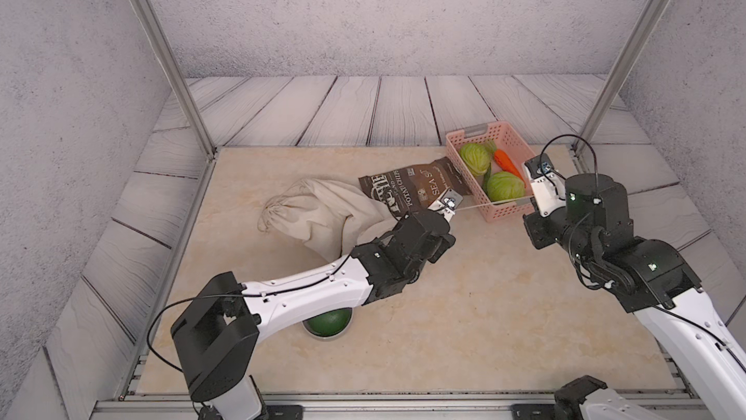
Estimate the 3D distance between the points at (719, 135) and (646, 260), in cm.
51.4
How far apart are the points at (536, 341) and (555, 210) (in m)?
0.405
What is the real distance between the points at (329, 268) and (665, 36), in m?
0.945
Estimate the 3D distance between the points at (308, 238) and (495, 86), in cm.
66.0
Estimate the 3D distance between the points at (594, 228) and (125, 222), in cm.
90.1
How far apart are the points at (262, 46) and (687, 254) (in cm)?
111.5
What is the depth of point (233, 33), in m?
0.984
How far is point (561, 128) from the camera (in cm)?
122.2
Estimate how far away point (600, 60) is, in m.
1.044
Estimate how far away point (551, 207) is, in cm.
60.2
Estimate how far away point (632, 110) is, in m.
1.026
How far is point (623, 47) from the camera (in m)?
1.006
